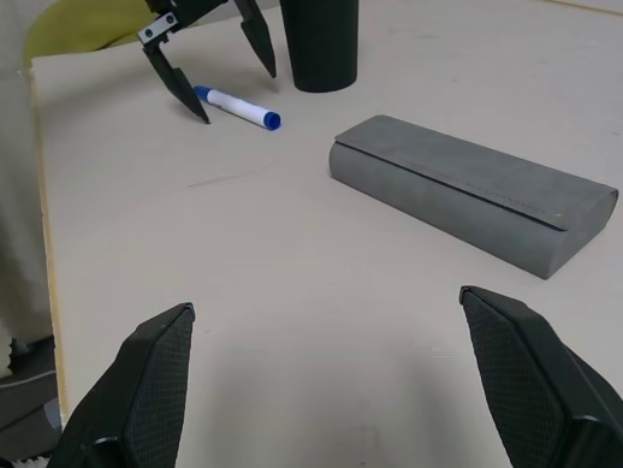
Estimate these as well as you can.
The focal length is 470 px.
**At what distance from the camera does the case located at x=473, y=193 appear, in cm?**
~25.2 centimetres

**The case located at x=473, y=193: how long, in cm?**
~16.5 centimetres

